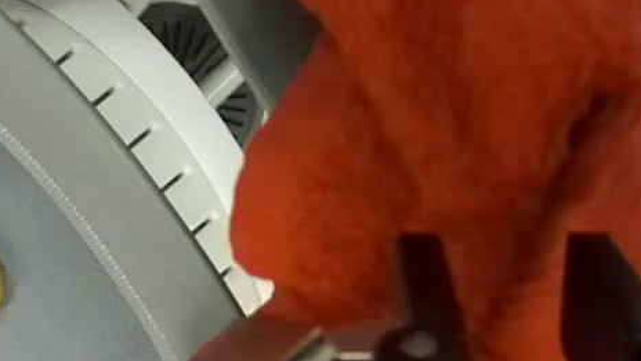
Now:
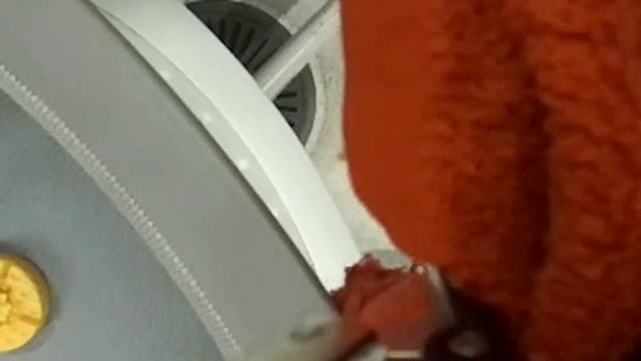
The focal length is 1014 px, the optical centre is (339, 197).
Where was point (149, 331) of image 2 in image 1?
[97, 317]
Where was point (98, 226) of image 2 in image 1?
[52, 219]
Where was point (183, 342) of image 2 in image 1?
[127, 329]
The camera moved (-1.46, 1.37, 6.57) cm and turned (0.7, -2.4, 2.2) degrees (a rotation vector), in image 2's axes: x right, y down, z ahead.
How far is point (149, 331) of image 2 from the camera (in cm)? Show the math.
Same point in image 1: (97, 317)
Lens distortion: small
Without the rotation = (97, 317) rotated by (-0.7, 2.4, -2.2) degrees = (146, 337)
Shift in y = 337 - 331 = 6 px, too small to triangulate
Depth by eye ≈ 73.9 cm
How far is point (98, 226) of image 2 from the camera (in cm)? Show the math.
Same point in image 1: (52, 219)
Lens distortion: small
Without the rotation = (52, 219) rotated by (-0.7, 2.4, -2.2) degrees = (99, 241)
Shift in y = 241 - 226 = 15 px
Pixels from centre = 241 - 197 = 44 px
Depth = (focal length × move down - pixels from centre × move ahead) / shift = (1014 × 1.37 - 44 × 6.57) / 15 = (1389.18 - 289.08) / 15 = 1100.1 / 15 = 73.3 cm
